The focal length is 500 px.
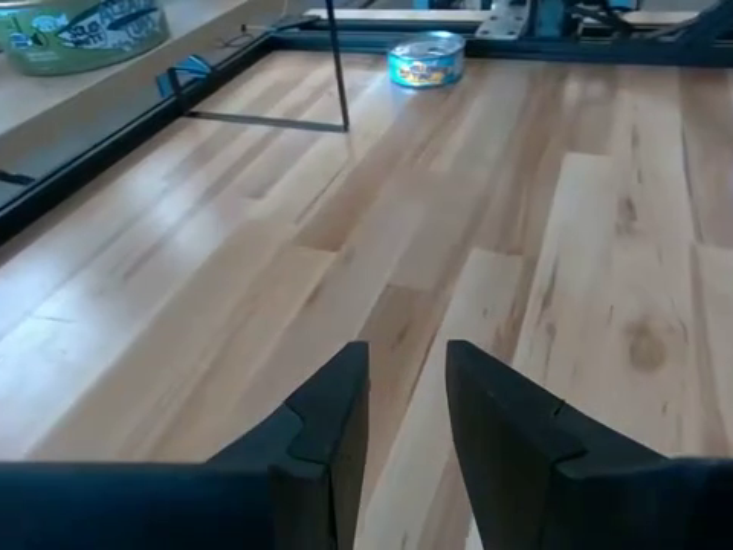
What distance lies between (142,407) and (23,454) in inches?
2.43

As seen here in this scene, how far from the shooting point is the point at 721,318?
27.1cm

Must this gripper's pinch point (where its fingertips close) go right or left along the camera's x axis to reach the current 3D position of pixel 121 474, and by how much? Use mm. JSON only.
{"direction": "left", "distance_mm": 28}

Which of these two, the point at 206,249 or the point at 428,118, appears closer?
the point at 206,249

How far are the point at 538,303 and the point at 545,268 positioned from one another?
0.033 metres

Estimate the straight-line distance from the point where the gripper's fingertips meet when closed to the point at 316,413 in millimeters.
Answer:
43

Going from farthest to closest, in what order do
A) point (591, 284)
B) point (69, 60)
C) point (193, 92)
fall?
point (193, 92) → point (591, 284) → point (69, 60)

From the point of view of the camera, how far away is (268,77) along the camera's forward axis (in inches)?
24.23

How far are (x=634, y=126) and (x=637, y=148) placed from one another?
0.041 meters

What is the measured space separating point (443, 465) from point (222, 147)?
0.380 m

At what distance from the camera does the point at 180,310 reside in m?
0.322

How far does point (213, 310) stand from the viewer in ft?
1.046

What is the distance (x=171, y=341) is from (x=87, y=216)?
187 mm

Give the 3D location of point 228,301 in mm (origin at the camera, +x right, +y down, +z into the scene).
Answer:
(-90, 17, 323)

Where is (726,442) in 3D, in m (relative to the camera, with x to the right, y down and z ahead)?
(0.163, 0.076, 0.220)

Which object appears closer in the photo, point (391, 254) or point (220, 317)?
point (220, 317)

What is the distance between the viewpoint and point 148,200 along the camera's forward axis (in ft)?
1.400

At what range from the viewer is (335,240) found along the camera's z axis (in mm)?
359

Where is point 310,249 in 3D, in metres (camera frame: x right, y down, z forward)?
(-0.040, -0.018, 0.354)

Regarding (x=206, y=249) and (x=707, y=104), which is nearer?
(x=206, y=249)

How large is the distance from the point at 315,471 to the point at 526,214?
0.335m

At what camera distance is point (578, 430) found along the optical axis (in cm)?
6.6

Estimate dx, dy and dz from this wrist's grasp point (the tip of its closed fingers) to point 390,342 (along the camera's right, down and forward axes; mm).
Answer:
(3, 19, 175)

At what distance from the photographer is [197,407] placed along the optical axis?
26.5cm

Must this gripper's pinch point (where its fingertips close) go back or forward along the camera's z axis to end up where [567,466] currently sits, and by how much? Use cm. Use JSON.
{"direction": "back", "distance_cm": 5.2}

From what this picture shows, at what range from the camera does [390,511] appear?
0.214 meters

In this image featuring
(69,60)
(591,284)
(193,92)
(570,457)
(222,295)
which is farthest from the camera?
(193,92)
